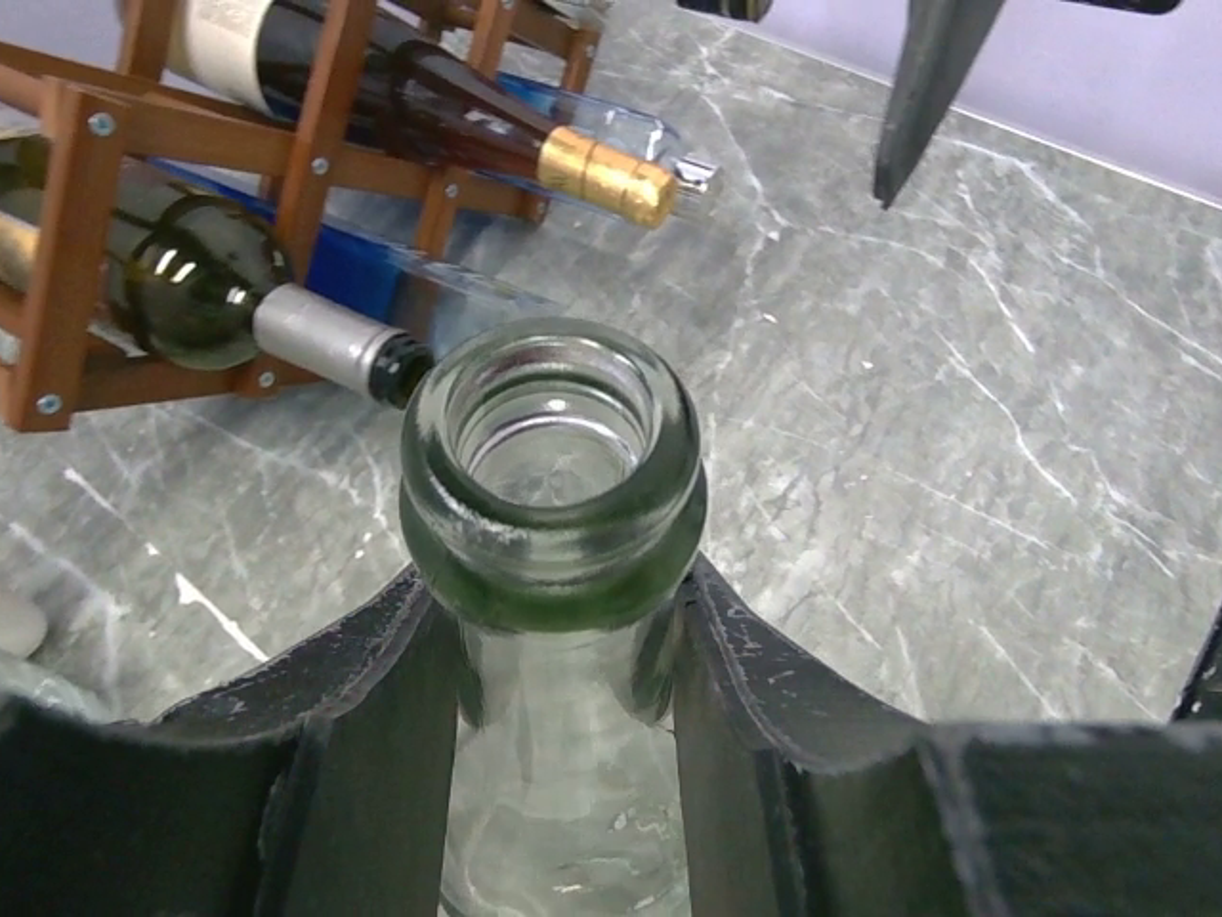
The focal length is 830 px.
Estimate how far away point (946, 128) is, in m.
0.60
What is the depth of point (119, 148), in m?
0.29
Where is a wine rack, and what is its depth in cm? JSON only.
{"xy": [115, 115], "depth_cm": 28.6}
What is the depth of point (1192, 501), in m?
0.43
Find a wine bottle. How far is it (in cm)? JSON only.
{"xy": [205, 304], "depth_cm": 32.4}
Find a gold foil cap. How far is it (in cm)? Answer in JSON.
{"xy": [592, 172], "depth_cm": 38.8}
